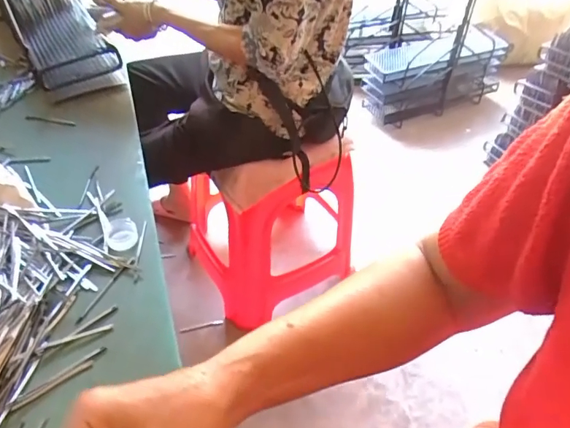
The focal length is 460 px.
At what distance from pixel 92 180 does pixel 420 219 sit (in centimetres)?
165.1

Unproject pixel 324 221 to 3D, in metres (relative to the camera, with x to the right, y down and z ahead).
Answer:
(0.129, 0.025, 1.536)

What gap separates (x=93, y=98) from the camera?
2.910 ft

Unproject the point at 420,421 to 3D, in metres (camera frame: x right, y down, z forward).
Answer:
(0.309, 0.477, 1.082)

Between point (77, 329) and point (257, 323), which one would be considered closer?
point (77, 329)

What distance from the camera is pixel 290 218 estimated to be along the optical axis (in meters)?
1.51

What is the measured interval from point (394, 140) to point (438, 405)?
1.14 meters

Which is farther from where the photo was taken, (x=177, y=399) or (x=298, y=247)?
(x=298, y=247)

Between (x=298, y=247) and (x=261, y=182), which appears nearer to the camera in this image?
(x=261, y=182)

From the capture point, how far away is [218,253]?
142.7cm

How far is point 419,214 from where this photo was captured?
206.6 centimetres

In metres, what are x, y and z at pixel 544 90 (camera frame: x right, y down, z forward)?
(0.833, -0.399, 1.511)

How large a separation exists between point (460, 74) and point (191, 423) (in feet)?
6.79

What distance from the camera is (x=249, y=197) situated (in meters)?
0.96

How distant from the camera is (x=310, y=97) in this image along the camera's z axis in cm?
90.3

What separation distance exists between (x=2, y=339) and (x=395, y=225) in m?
1.75

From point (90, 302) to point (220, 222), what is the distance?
92.0cm

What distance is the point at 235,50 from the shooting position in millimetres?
777

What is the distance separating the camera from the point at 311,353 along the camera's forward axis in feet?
1.05

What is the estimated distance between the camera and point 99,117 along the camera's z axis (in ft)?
2.78

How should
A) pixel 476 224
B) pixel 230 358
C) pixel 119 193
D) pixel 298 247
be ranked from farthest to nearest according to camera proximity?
pixel 298 247, pixel 119 193, pixel 476 224, pixel 230 358

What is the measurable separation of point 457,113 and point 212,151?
151.8cm

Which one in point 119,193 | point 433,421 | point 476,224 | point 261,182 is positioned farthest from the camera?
point 433,421
